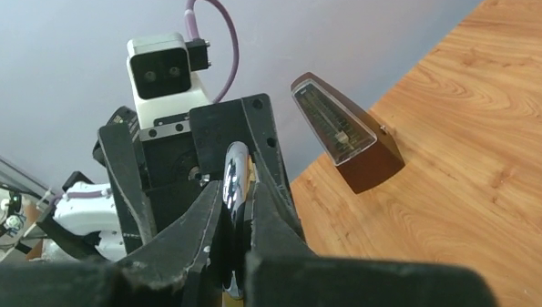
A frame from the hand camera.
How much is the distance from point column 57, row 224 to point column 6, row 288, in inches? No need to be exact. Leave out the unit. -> 23
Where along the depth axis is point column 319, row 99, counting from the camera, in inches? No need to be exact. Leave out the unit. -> 23
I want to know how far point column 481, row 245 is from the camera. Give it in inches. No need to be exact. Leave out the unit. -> 18
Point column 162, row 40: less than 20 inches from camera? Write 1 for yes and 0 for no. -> 1
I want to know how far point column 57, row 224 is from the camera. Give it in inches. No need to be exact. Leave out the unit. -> 21
